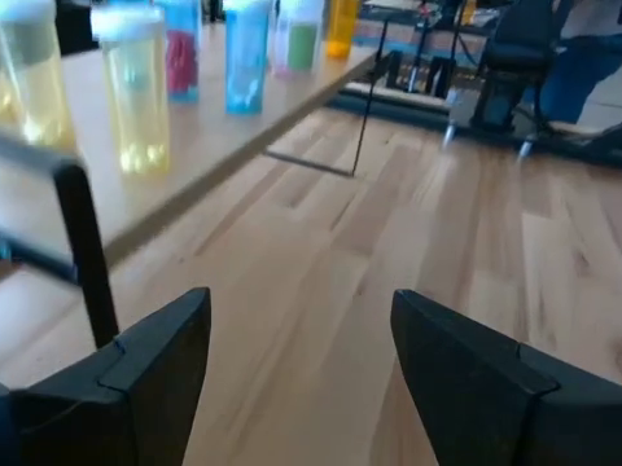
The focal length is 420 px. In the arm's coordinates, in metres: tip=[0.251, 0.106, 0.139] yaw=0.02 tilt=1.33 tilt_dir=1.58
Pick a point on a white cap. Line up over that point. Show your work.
White cap: pixel (119, 21)
Where the gripper would land: below the picture
Gap right in the picture ≈ -0.066 m
Gap up in the picture ≈ 0.078 m
Picture right, in the arm's axes = (cos(yaw), sin(yaw)) = (cos(0.02), sin(0.02)) = (1.000, 0.020)
Picture up, in the arm's axes = (-sin(yaw), cos(yaw)) = (-0.020, 1.000)
Move = gap right × picture right + gap up × picture up = -0.066 × (1.000, 0.020) + 0.078 × (-0.020, 1.000) = (-0.068, 0.077) m
Goal = tip + move = (0.251, 0.106) + (-0.068, 0.077) = (0.183, 0.183) m
Distance to move = √((-0.068)² + 0.077²) = 0.103 m
Already lined up (within 0.02 m)? 0.103 ≥ 0.02, so no
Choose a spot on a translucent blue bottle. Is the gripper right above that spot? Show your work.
Translucent blue bottle: pixel (237, 21)
Where the gripper would land: below the picture
Gap right in the picture ≈ -0.033 m
Gap up in the picture ≈ 0.171 m
Picture right, in the arm's axes = (cos(yaw), sin(yaw)) = (cos(0.02), sin(0.02)) = (1.000, 0.020)
Picture up, in the arm's axes = (-sin(yaw), cos(yaw)) = (-0.020, 1.000)
Move = gap right × picture right + gap up × picture up = -0.033 × (1.000, 0.020) + 0.171 × (-0.020, 1.000) = (-0.036, 0.170) m
Goal = tip + move = (0.251, 0.106) + (-0.036, 0.170) = (0.215, 0.276) m
Distance to move = √((-0.036)² + 0.170²) = 0.174 m
Lined up (within 0.02 m)? 0.174 ≥ 0.02, so no
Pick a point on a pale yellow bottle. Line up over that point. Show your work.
Pale yellow bottle: pixel (22, 18)
Where the gripper would land: below the picture
Gap right in the picture ≈ -0.112 m
Gap up in the picture ≈ 0.101 m
Picture right, in the arm's axes = (cos(yaw), sin(yaw)) = (cos(0.02), sin(0.02)) = (1.000, 0.020)
Picture up, in the arm's axes = (-sin(yaw), cos(yaw)) = (-0.020, 1.000)
Move = gap right × picture right + gap up × picture up = -0.112 × (1.000, 0.020) + 0.101 × (-0.020, 1.000) = (-0.114, 0.099) m
Goal = tip + move = (0.251, 0.106) + (-0.114, 0.099) = (0.137, 0.205) m
Distance to move = √((-0.114)² + 0.099²) = 0.151 m
Already lined up (within 0.02 m)? 0.151 ≥ 0.02, so no
